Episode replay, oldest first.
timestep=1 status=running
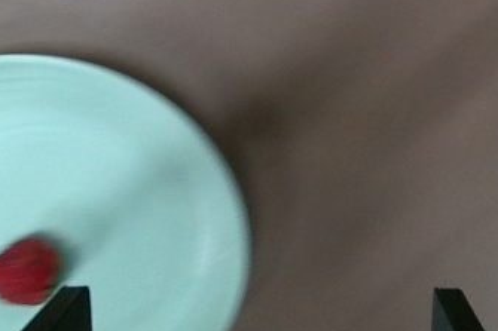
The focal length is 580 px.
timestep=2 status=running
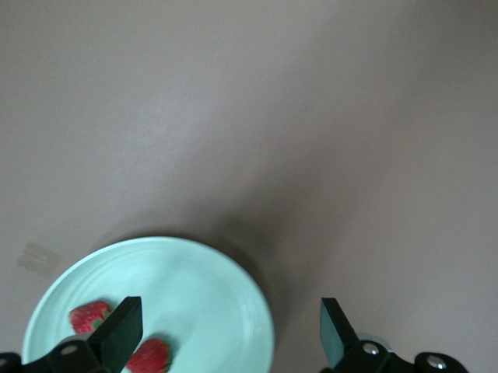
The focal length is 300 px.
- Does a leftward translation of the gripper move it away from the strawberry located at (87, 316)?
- nope
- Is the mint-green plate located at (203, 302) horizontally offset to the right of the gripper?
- nope
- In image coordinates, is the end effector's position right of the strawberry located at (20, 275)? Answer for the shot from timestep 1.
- yep
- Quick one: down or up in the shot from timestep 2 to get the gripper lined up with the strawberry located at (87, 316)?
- down
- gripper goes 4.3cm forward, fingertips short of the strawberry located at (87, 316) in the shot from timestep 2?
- yep
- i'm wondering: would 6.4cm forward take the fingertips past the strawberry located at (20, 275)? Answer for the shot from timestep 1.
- nope
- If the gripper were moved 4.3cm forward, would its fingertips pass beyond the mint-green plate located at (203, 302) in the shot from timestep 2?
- nope
